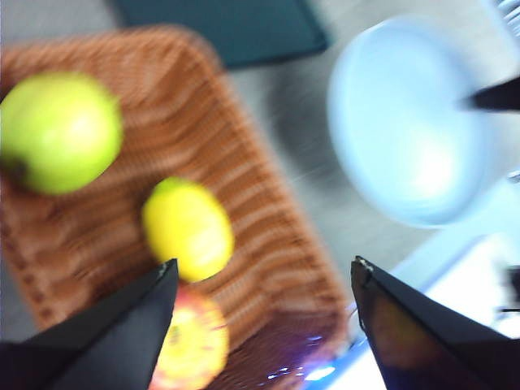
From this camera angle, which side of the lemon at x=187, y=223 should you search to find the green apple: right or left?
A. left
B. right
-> A
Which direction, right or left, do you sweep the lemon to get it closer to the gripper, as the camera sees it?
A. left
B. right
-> B
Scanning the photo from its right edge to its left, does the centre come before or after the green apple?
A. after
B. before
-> B
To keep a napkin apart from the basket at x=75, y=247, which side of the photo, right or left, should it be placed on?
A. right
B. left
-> A
